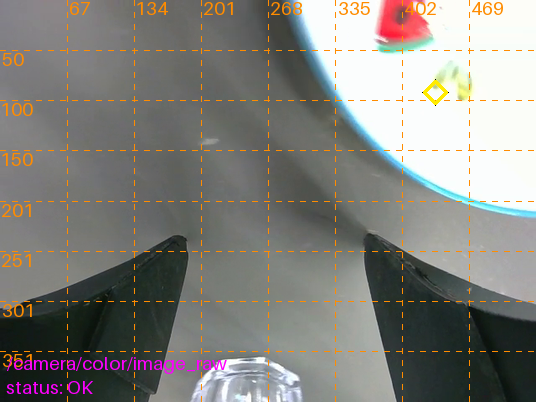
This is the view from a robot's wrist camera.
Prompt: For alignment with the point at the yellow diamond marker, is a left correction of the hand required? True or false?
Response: False.

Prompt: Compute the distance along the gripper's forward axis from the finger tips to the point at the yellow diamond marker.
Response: 2.4 centimetres.

